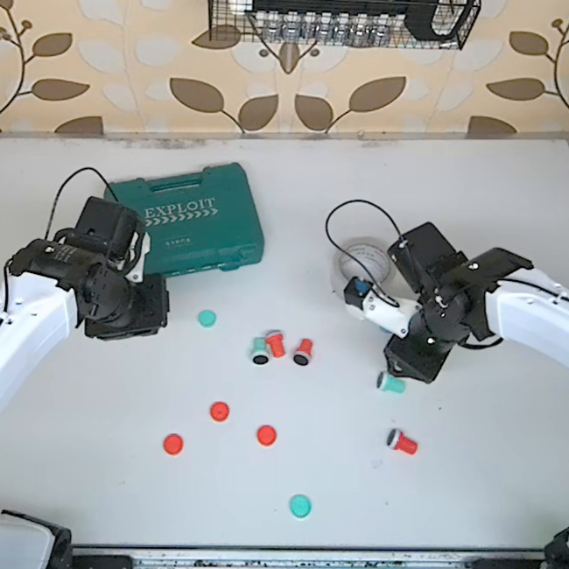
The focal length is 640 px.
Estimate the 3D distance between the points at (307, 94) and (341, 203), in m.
0.472
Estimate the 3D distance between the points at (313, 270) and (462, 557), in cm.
43.1
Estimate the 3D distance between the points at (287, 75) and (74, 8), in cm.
38.0
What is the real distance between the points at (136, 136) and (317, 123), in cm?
35.1
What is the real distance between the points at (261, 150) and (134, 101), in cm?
25.6
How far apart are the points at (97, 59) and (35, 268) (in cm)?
63.1
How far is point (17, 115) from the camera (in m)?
1.221
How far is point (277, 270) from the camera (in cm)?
103.3
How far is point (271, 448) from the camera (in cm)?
86.5
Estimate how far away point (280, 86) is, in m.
1.181
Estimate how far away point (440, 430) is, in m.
0.886
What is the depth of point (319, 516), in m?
0.812
